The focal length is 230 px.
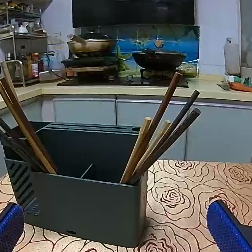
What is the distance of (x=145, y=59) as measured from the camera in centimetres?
123.3

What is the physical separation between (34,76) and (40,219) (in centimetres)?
135.1

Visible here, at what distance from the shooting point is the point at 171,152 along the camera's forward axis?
1.175 meters

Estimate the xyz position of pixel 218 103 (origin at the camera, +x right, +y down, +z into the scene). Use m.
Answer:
(0.451, -0.115, 1.051)

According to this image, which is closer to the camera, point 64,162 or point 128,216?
point 128,216

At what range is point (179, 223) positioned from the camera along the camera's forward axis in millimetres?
351

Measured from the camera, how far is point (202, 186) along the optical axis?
458 mm

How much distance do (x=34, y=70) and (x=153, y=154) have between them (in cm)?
145.3

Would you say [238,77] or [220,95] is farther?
[238,77]

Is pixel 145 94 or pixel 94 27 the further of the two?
pixel 94 27

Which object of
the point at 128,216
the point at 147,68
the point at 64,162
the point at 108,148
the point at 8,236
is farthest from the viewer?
the point at 147,68

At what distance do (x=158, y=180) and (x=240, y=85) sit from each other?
86.6cm

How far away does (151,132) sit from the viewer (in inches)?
9.52

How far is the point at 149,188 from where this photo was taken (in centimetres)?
46.0

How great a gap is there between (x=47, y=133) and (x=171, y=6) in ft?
4.485

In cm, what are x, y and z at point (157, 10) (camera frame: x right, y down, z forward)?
(21.4, -76.7, 137.1)

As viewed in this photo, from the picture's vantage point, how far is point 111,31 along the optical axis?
158.7 cm

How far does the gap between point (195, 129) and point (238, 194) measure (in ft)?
2.345

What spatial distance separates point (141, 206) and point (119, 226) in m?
0.041

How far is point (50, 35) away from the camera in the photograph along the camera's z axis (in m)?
1.676

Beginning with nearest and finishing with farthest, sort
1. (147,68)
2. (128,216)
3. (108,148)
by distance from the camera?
(128,216), (108,148), (147,68)

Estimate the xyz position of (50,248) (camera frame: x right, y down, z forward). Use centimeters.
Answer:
(-11.3, 18.5, 29.5)

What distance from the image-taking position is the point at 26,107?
43.96 inches
